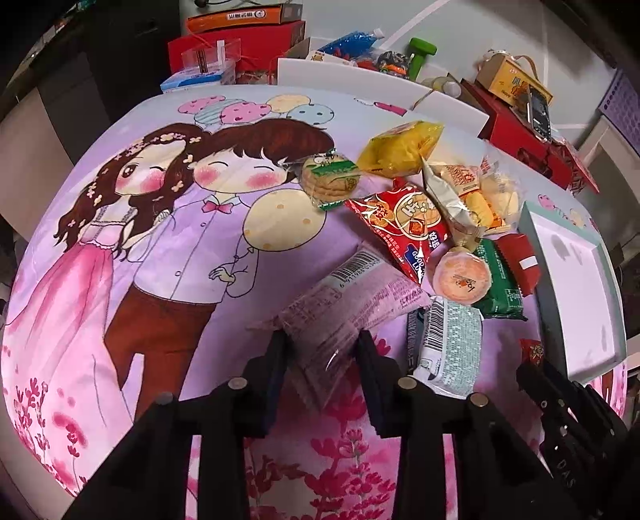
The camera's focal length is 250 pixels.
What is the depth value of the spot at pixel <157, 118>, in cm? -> 24.1
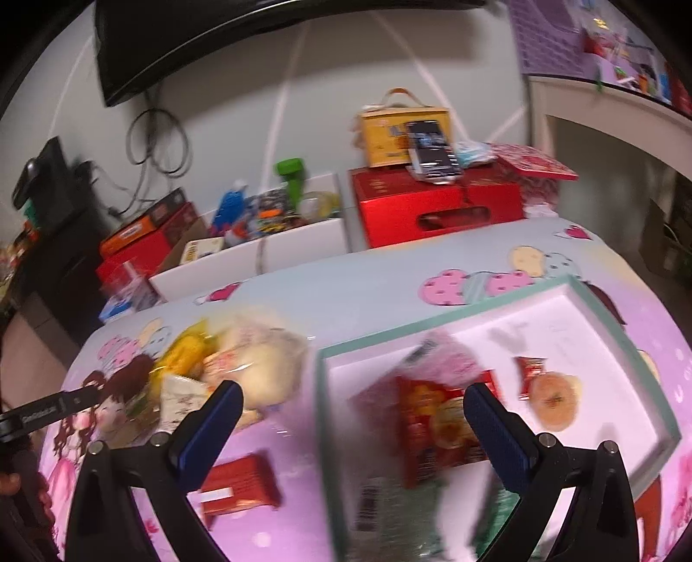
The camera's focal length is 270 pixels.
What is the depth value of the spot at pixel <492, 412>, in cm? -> 8.0
